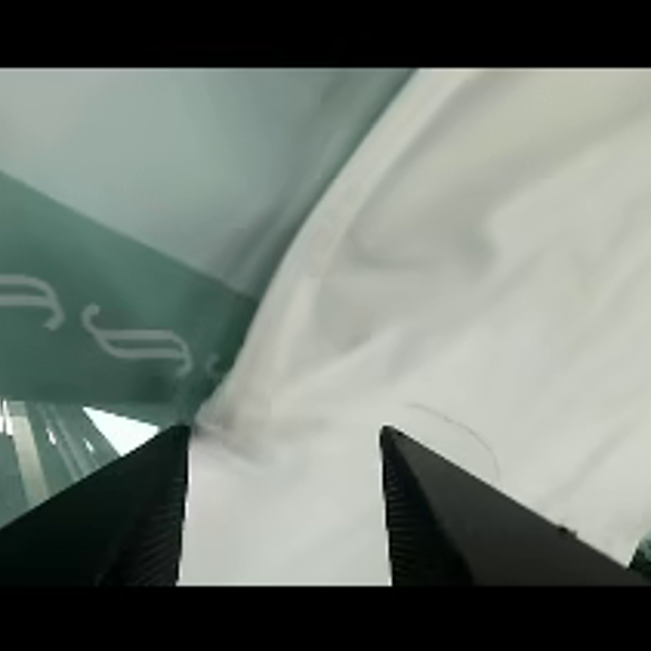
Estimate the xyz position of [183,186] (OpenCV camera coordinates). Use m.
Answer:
(-0.026, -0.026, 0.137)

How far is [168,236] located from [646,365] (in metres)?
0.262

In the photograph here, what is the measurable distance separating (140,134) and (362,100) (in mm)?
47

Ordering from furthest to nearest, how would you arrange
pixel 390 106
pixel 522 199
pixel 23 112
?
pixel 522 199, pixel 390 106, pixel 23 112

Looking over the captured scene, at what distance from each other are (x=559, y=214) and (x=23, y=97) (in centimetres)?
15.8

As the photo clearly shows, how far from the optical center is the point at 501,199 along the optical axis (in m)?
0.198

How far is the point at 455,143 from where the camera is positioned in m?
0.177

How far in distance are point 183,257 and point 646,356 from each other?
24.8 centimetres

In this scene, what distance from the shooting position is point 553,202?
0.703 ft

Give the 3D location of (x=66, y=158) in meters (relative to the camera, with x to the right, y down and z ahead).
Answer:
(-0.043, -0.027, 0.121)

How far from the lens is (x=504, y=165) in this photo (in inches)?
7.54

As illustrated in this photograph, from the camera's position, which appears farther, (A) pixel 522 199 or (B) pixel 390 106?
(A) pixel 522 199

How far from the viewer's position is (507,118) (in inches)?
7.13

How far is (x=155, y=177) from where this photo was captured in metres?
0.132

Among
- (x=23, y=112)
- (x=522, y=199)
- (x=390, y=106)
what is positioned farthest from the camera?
(x=522, y=199)

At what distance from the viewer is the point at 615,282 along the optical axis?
0.268 m

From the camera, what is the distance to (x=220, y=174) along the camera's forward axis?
140 mm

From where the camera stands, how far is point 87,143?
12.1cm

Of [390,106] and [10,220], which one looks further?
[390,106]

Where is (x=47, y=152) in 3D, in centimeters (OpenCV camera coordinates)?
(-4.5, -2.8, 11.8)
